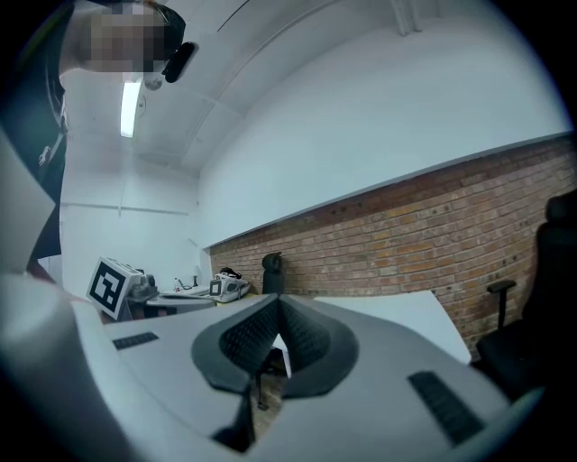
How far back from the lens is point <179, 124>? 131.5cm
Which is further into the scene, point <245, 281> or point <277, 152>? Point <245, 281>
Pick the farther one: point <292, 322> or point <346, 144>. Point <346, 144>
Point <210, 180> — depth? 198.1cm
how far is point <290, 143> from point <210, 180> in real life 159.8cm
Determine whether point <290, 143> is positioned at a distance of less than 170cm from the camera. Yes
